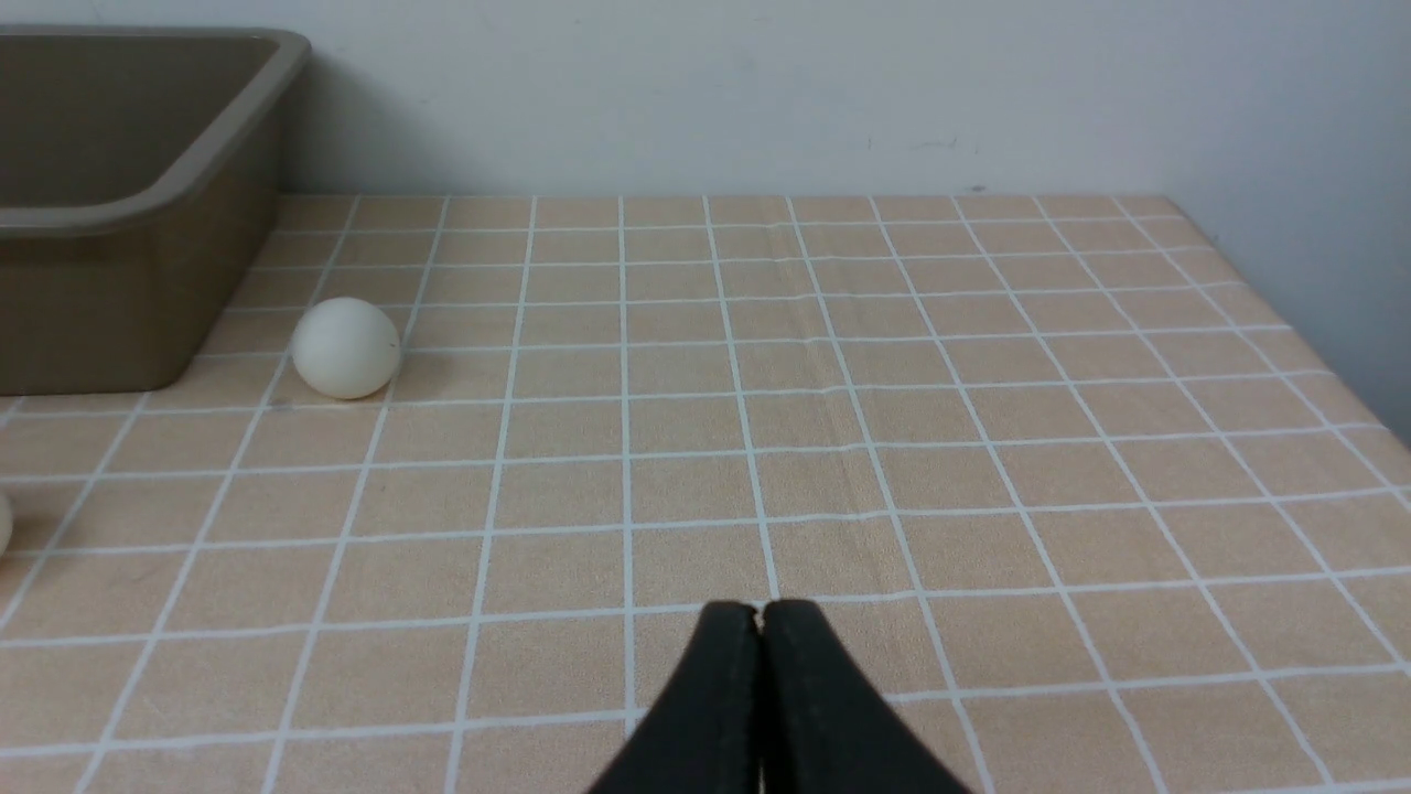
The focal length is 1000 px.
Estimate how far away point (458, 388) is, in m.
0.420
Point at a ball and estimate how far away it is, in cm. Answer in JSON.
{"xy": [345, 347], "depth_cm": 39.1}
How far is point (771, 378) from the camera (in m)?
0.428
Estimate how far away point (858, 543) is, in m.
0.348
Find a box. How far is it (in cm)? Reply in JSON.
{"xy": [131, 222], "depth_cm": 34.4}
